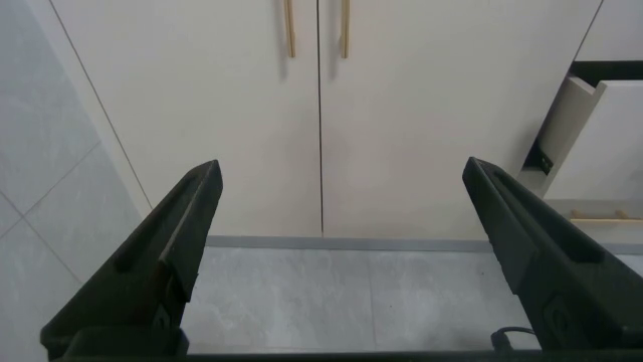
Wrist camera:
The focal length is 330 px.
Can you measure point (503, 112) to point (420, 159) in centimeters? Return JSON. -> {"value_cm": 16.7}
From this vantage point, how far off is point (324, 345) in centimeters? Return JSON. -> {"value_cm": 72.7}
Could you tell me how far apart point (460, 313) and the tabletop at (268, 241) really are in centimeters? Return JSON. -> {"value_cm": null}
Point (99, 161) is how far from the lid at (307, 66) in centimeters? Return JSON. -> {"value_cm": null}
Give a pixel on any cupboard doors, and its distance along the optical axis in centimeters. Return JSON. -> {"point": [422, 102], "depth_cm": 57.6}
